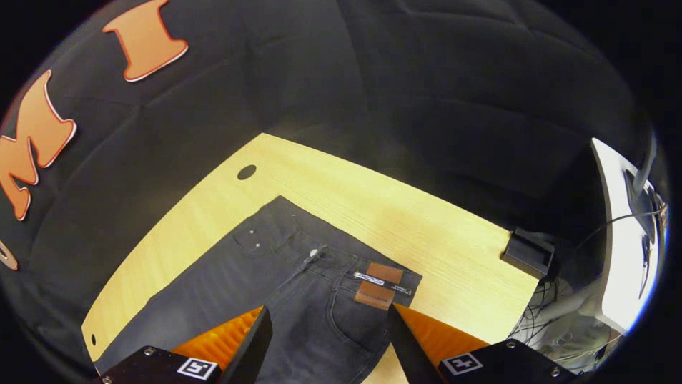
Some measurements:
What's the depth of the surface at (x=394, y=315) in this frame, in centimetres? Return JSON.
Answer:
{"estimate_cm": 12.6}
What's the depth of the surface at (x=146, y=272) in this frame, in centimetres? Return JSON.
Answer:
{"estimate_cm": 38.6}
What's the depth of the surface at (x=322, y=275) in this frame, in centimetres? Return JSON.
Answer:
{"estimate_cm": 29.0}
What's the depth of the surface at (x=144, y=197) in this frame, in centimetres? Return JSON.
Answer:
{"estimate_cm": 47.8}
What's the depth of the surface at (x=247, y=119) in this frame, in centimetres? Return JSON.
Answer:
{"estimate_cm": 62.2}
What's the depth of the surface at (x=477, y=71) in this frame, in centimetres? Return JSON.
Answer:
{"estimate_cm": 53.1}
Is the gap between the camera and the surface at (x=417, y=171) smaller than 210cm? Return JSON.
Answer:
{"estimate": true}
